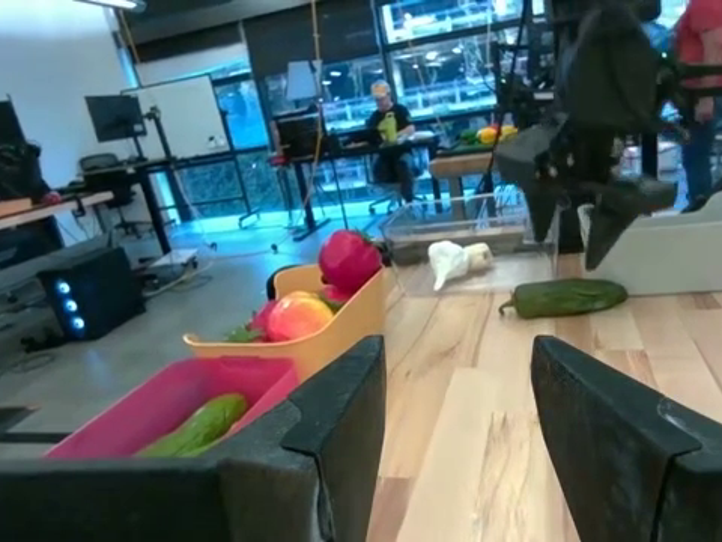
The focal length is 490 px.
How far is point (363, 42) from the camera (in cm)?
391.5
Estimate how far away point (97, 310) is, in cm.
335.0
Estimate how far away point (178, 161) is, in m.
4.260
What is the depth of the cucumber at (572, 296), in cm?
53.3
